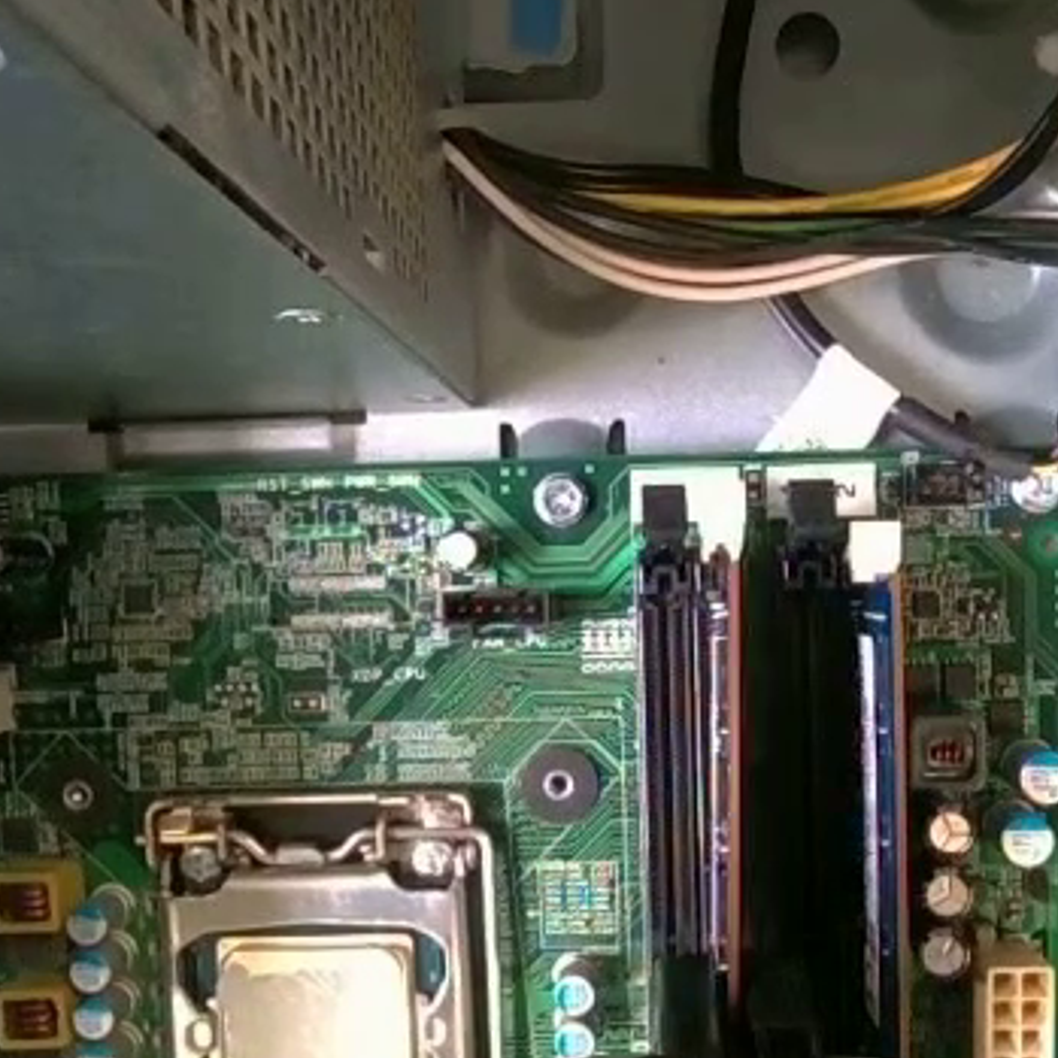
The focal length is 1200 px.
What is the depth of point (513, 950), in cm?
18.6
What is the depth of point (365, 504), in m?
0.182
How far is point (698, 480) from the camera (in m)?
0.174
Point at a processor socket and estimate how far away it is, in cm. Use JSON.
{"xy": [325, 920], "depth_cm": 18.2}
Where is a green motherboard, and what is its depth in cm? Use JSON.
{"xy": [16, 741], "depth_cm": 18.4}
